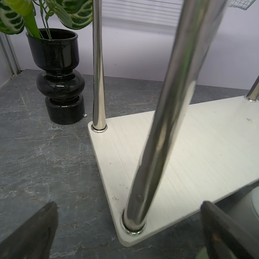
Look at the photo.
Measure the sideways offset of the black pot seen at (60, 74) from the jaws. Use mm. From here, 135 mm to the left.
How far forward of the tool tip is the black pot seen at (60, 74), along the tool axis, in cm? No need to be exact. The black pot seen at (60, 74): 25 cm.
